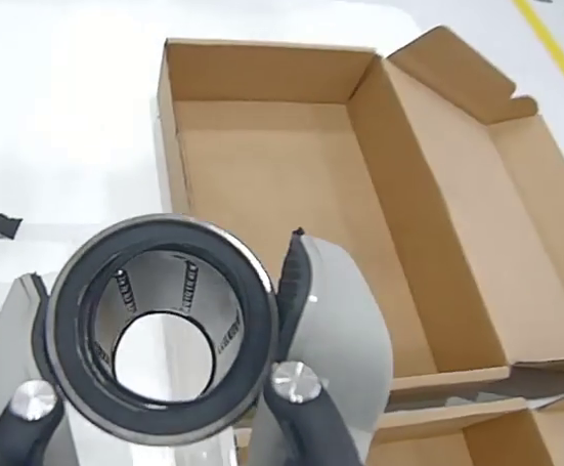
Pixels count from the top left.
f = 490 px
In terms of distance to the camera, between the spot at (534, 12) and the spot at (505, 225) the larger belongs to the spot at (534, 12).
Depth comparison of the spot at (140, 156) and the spot at (139, 28): the farther is the spot at (139, 28).
The spot at (210, 8) sits 57cm from the camera.
